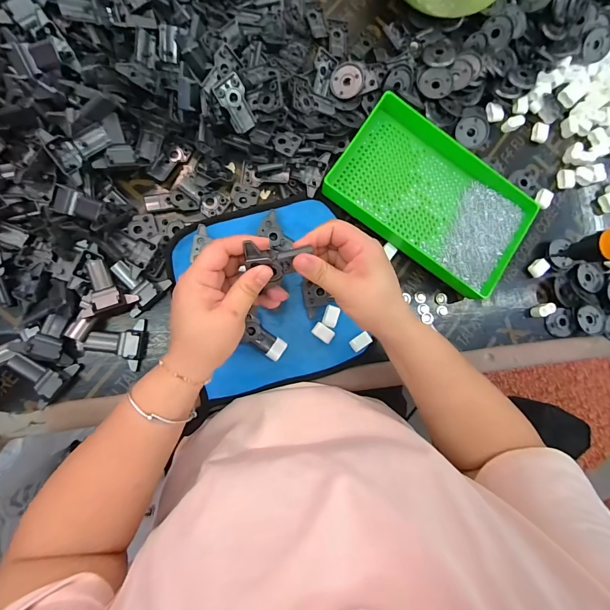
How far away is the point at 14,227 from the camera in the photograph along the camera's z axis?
0.376 meters

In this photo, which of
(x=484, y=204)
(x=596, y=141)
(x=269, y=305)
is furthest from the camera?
(x=596, y=141)

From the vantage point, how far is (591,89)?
495 mm

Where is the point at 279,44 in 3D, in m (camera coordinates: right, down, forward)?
(-0.033, -0.330, 0.436)

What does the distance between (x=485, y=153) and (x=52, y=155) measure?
53.1 cm

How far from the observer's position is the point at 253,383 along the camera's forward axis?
0.410m

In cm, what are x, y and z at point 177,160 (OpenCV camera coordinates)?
(-15.6, -17.6, 42.0)

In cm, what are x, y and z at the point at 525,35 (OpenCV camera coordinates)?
(31.6, -38.6, 49.3)

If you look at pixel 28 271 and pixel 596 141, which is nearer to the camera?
pixel 28 271

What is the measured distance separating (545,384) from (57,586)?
87.1 cm

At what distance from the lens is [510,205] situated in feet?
1.471

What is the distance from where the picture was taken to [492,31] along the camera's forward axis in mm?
466

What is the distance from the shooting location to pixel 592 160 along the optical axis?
19.14 inches

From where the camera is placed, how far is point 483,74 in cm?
46.6

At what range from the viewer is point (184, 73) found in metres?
0.378

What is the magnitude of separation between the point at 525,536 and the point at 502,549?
2.2 cm

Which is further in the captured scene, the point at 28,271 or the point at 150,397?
the point at 28,271

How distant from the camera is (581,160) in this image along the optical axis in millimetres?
484

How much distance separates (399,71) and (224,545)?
0.528 metres

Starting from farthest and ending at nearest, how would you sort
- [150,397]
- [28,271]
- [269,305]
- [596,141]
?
[596,141] → [28,271] → [269,305] → [150,397]

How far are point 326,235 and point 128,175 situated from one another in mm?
264

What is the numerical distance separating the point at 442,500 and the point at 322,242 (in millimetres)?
221
